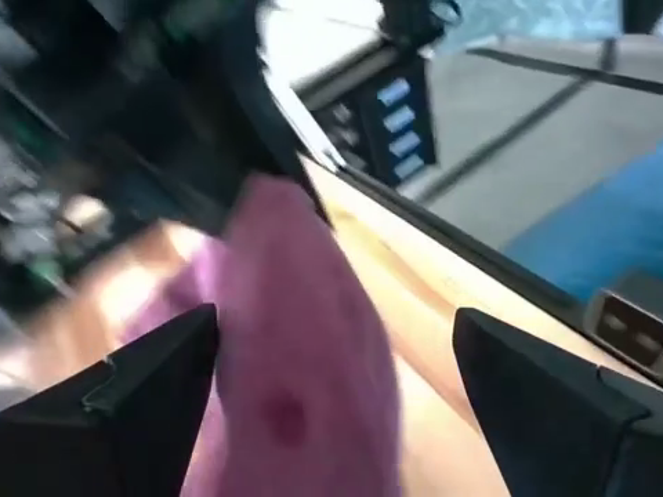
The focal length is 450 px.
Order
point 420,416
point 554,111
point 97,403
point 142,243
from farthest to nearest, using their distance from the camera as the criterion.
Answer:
point 554,111
point 142,243
point 420,416
point 97,403

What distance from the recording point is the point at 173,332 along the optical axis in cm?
8.6

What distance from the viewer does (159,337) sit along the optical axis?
0.272 ft

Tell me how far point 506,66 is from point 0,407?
226.3 cm

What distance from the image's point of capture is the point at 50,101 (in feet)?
0.326

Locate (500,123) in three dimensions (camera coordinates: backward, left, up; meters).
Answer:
(-1.794, -0.662, 0.491)

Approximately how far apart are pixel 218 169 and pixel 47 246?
479 mm

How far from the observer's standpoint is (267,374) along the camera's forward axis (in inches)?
4.19

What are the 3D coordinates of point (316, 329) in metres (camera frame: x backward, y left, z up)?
(-0.112, 0.004, -0.020)

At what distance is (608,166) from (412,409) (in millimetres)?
1503

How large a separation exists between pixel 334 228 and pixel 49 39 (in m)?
0.336

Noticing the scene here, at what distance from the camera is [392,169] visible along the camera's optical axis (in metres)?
0.683

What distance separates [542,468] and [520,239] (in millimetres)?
627

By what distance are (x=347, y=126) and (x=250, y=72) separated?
0.488 m

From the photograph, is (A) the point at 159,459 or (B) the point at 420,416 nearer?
(A) the point at 159,459

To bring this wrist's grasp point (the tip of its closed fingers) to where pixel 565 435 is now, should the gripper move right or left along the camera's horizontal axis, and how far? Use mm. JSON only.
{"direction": "right", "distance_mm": 33}

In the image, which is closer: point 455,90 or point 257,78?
point 257,78

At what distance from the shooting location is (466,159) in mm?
1694

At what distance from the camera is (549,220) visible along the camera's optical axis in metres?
0.653

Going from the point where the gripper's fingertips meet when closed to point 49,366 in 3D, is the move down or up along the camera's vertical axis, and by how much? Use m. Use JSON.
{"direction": "down", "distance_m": 0.093}

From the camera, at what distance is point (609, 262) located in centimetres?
58.4

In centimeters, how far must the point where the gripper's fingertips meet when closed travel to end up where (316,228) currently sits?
3.2

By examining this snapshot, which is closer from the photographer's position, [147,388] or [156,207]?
[147,388]

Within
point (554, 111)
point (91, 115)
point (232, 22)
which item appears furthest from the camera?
point (554, 111)

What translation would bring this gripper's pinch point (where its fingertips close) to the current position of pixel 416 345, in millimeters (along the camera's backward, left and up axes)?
(-212, -56, -50)

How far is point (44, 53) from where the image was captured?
102 mm

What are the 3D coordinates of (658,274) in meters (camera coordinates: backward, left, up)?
(-0.580, -0.409, -0.032)
